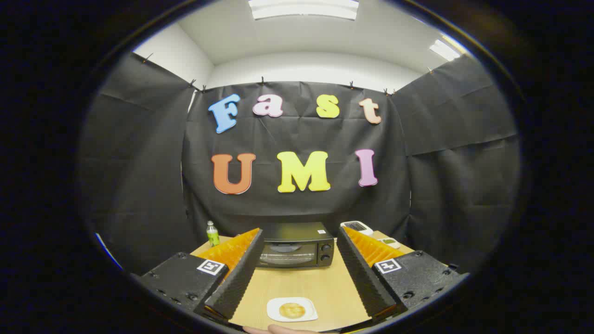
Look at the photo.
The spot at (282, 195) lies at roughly 96.4 cm from the camera.
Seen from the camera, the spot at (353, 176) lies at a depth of 102.0 cm.
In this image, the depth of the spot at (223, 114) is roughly 101.7 cm.
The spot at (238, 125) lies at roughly 102.3 cm from the camera.
